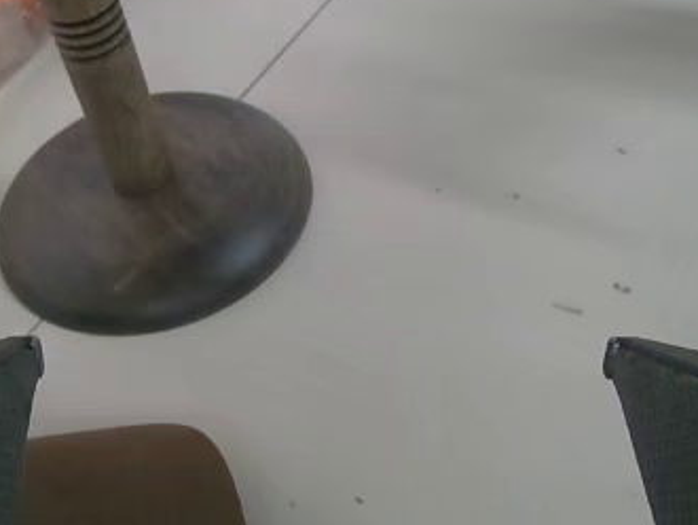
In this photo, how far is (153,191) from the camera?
0.362 m

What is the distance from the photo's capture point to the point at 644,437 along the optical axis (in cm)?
10.2

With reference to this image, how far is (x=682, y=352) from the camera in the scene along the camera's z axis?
0.329 feet

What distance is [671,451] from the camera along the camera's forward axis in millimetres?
95

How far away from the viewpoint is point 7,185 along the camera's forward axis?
384 millimetres

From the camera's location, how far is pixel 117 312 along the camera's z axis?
0.328 meters

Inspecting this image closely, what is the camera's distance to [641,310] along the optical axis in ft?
1.019

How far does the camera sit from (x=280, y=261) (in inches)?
13.48
